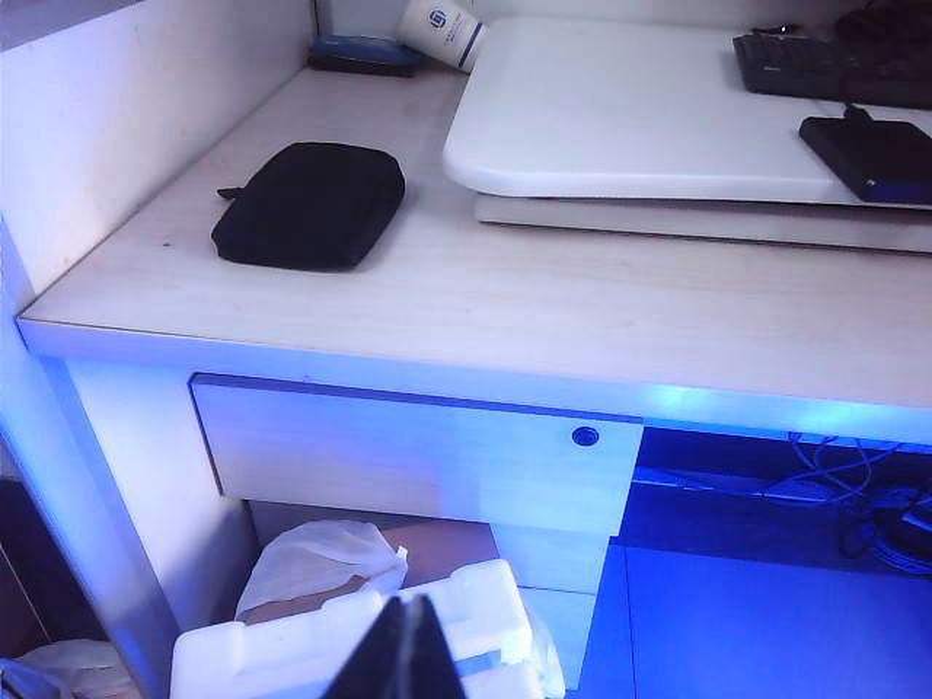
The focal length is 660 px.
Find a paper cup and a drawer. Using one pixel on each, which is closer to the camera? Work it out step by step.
Paper cup: pixel (440, 29), depth: about 75.4 cm
Drawer: pixel (409, 463), depth: about 60.4 cm
Depths: 60.4 < 75.4
Closer: drawer
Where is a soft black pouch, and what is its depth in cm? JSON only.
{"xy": [309, 204], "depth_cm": 45.2}
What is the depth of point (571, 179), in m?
0.432
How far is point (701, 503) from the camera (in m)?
1.219
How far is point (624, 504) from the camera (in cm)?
61.2
